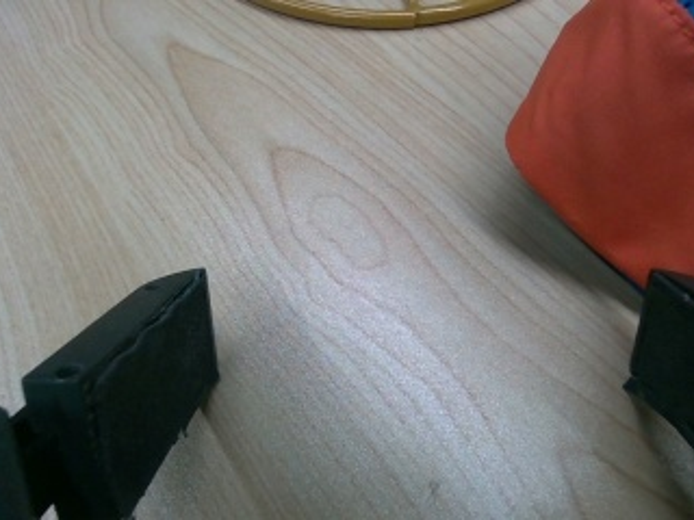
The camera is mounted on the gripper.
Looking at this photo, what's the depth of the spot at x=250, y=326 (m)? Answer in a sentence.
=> The spot at x=250, y=326 sits about 0.104 m away.
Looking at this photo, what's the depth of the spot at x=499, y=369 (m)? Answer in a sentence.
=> The spot at x=499, y=369 sits about 0.096 m away.
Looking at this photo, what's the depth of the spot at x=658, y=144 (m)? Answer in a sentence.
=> The spot at x=658, y=144 sits about 0.082 m away.
